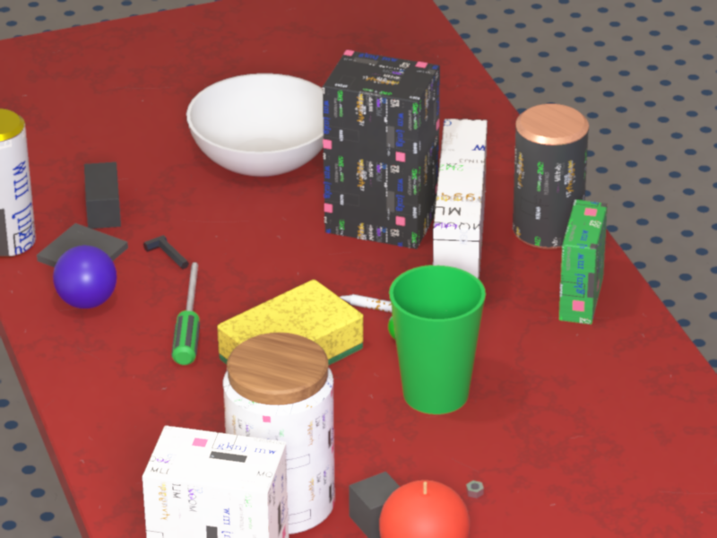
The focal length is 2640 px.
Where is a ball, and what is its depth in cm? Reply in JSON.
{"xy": [84, 277], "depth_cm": 233.2}
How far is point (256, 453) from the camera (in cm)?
196.3
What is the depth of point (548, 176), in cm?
238.9
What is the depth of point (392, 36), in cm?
275.8
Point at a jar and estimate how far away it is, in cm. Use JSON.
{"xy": [289, 412], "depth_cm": 204.0}
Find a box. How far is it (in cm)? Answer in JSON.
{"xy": [583, 262], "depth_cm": 230.8}
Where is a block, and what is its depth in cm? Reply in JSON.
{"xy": [370, 501], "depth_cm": 209.8}
